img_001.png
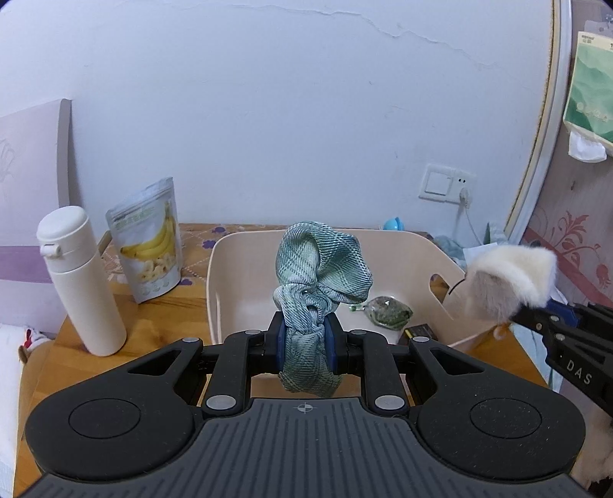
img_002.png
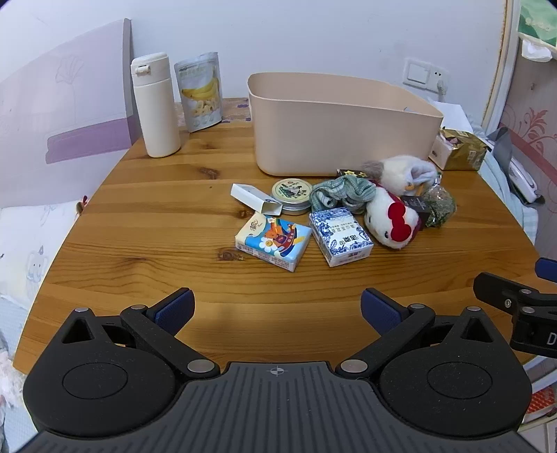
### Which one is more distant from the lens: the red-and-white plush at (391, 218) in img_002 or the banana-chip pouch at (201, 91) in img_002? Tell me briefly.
My answer is the banana-chip pouch.

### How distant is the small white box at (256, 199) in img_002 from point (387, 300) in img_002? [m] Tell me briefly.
~0.195 m

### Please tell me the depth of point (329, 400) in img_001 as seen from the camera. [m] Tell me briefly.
I'd say 0.062 m.

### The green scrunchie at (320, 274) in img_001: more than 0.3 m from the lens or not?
Nope.

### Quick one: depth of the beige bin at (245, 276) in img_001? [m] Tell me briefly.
It's roughly 0.366 m from the lens.

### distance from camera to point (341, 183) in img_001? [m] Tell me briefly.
It's about 0.592 m away.

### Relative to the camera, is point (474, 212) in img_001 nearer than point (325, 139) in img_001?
Nope.

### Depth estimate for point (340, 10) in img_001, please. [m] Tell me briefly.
Point (340, 10) in img_001 sits about 0.387 m away.

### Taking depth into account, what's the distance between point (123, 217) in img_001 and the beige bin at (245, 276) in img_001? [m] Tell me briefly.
The distance is about 0.178 m.

